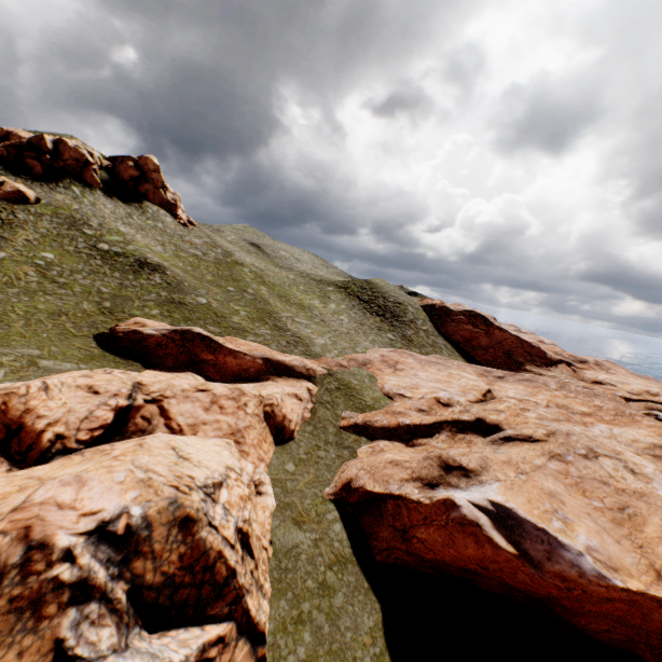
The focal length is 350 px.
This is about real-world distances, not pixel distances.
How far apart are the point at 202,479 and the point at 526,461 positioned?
66.1ft

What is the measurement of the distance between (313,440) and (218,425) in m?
7.48

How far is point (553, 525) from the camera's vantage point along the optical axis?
17.2m

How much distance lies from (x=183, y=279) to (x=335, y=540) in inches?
1280

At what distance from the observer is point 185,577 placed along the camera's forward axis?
1184 cm

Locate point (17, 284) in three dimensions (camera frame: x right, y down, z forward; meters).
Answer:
(-26.10, -3.90, 29.05)

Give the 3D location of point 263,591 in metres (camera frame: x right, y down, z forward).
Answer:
(-3.02, 11.72, 15.54)

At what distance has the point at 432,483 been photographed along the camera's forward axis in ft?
65.6

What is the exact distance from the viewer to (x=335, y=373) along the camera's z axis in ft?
112

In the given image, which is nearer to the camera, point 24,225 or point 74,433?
point 74,433

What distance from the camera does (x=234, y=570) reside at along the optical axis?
13.0 meters

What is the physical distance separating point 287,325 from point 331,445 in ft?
60.3

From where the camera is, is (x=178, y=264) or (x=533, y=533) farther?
(x=178, y=264)

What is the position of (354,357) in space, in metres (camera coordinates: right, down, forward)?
(2.65, 3.00, 38.85)

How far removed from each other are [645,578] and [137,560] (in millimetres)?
21961

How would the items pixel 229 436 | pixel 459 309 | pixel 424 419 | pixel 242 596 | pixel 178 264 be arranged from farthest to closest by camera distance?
pixel 459 309
pixel 178 264
pixel 424 419
pixel 229 436
pixel 242 596

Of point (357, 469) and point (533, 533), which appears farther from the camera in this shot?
point (357, 469)

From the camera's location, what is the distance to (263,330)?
37.9 meters

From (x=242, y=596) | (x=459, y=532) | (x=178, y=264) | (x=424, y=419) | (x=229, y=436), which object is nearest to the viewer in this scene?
(x=242, y=596)

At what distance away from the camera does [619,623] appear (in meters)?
16.9

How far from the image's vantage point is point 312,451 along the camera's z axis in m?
24.9

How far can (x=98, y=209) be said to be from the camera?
4608 cm

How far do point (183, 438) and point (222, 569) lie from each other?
22.1 feet
